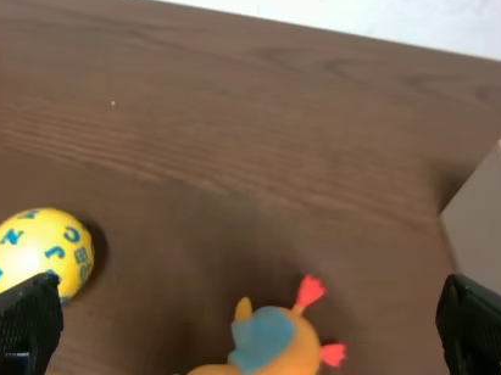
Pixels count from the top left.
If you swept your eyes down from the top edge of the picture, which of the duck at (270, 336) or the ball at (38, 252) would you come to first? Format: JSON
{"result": "the ball"}
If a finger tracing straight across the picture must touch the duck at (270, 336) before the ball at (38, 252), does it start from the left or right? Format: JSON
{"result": "right"}
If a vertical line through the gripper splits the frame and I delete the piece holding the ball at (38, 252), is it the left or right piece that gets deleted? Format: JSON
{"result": "left"}
